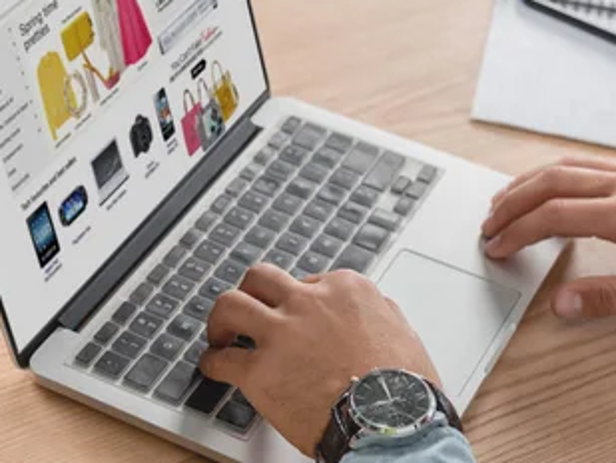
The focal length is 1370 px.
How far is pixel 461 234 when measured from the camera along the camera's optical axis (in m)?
1.05

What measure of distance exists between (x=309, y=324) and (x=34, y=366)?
0.18m

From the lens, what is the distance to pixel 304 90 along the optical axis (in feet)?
3.95

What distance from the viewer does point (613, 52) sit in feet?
4.23

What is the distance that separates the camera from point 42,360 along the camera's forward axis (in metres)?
0.90

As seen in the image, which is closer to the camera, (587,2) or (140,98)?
(140,98)

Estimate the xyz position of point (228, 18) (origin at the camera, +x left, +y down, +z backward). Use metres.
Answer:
(0.06, -0.17, -1.07)

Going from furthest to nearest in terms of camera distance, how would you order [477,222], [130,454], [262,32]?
[262,32] > [477,222] > [130,454]

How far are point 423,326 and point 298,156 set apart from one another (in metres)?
0.19

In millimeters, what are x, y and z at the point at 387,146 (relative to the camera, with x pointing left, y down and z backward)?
(-64, -69, -1117)

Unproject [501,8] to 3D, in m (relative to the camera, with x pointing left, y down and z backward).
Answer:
(-0.19, -0.21, -1.33)

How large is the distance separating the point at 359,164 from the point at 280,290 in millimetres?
200

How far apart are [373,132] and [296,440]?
0.35 meters

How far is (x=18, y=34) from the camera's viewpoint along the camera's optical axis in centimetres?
86

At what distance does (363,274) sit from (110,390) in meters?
0.21

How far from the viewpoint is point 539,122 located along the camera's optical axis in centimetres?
120

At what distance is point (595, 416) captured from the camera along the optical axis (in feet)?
3.11

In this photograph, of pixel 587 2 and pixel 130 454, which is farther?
pixel 587 2

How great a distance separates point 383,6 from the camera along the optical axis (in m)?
1.33

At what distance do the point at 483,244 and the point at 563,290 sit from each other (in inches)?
2.8

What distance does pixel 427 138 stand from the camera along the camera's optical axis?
1.18 meters

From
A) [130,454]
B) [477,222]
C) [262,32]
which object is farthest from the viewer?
[262,32]

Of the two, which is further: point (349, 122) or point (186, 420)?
point (349, 122)
